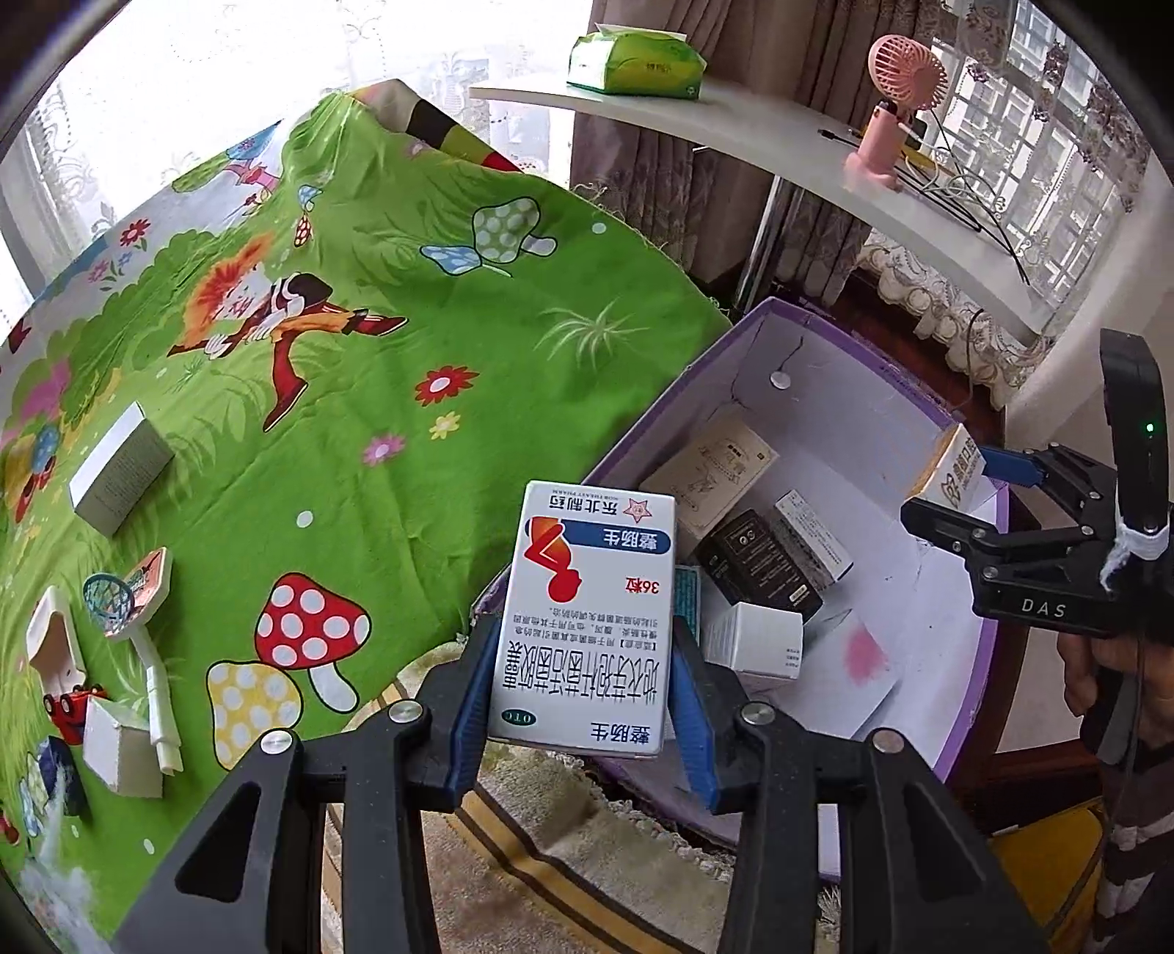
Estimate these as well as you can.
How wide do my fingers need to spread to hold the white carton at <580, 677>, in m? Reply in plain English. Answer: Around 0.039 m across.
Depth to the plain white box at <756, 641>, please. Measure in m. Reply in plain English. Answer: The plain white box at <756, 641> sits about 0.218 m away.
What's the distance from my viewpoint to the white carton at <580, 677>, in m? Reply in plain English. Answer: The white carton at <580, 677> sits about 0.097 m away.
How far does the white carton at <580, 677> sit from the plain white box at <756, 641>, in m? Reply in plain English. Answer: I'd say 0.155 m.
